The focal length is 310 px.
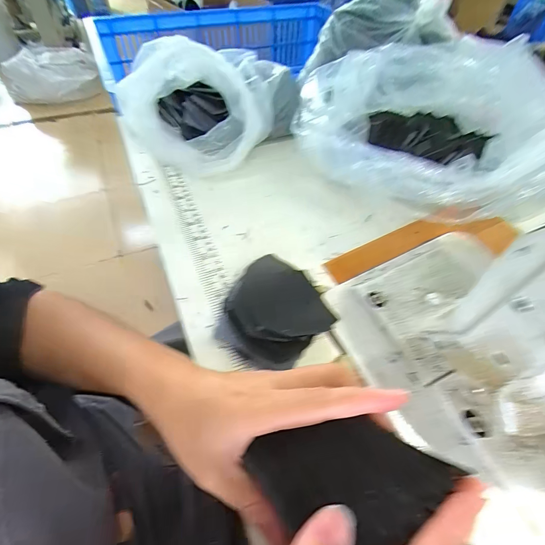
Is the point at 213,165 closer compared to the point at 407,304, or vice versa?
the point at 407,304

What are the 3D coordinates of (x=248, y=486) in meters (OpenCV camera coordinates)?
(-0.013, 0.119, 0.171)

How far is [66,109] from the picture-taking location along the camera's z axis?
1.946 metres

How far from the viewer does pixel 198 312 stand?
0.929ft

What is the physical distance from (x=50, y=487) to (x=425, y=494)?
0.687ft

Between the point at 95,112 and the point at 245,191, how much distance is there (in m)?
2.083

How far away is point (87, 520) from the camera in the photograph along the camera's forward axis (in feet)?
0.657

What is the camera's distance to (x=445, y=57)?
382 millimetres

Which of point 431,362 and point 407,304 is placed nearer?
point 431,362

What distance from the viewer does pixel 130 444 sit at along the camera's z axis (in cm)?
28.5

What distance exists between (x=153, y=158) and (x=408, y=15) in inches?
16.65

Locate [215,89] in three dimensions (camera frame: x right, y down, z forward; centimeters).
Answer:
(-8.5, -27.1, 45.5)

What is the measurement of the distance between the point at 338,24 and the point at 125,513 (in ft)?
2.162

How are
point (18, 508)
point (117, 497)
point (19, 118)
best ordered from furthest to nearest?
1. point (19, 118)
2. point (117, 497)
3. point (18, 508)

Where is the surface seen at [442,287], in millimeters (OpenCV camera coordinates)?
(151, 13, 272)

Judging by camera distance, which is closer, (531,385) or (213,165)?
(531,385)

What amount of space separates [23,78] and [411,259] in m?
2.696

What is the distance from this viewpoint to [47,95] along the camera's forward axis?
1992mm

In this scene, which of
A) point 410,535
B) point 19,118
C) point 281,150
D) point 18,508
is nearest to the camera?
point 410,535

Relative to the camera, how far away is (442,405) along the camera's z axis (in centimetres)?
22.6

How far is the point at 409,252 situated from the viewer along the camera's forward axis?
309mm

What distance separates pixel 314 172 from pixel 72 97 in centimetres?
233.2

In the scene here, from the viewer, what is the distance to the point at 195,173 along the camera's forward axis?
406mm
